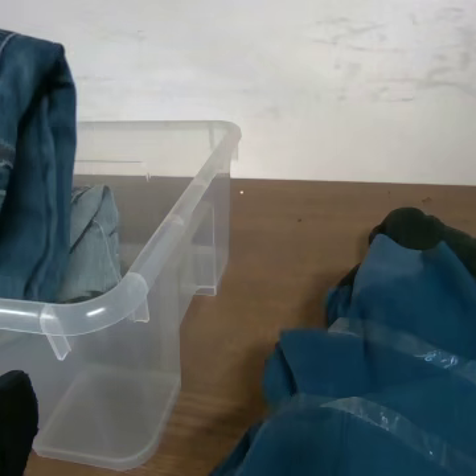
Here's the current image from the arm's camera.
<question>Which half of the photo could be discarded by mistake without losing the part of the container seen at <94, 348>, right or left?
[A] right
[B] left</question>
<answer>A</answer>
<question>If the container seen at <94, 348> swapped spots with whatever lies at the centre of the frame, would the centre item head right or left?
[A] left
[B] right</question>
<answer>A</answer>
